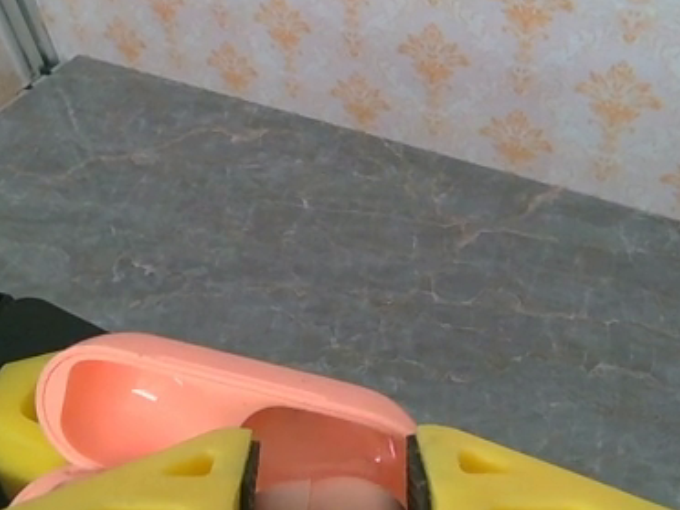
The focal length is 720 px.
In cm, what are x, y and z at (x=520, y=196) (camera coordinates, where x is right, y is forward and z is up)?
(14.6, 57.9, 4.8)

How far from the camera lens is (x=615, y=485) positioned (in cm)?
41.9

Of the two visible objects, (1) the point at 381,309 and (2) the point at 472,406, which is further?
(1) the point at 381,309

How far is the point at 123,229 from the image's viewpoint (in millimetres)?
600

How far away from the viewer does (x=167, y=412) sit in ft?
0.356

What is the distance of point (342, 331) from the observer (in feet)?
1.669

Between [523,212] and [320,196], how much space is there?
0.546ft

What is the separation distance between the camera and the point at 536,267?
20.84 inches

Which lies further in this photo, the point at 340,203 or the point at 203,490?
the point at 340,203

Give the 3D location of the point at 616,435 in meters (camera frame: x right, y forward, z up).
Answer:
(0.166, 0.438, -0.108)

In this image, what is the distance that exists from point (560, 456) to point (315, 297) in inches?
7.81

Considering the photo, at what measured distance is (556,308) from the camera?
1.653ft

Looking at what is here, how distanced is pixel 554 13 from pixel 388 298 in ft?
0.759

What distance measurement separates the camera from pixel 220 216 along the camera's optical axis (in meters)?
0.599

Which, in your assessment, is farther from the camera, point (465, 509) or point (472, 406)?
point (472, 406)

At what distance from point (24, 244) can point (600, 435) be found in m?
0.467

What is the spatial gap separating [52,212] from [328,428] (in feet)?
1.904

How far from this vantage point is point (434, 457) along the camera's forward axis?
8.2cm

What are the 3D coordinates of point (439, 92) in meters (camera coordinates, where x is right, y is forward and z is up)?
(0.082, 0.577, 0.134)

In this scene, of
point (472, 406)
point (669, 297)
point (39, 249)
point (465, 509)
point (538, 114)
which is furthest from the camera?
point (39, 249)

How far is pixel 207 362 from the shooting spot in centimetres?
10.7

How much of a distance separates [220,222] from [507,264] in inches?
9.20

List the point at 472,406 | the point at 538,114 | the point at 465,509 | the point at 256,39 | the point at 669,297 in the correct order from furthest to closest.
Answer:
the point at 256,39
the point at 538,114
the point at 669,297
the point at 472,406
the point at 465,509
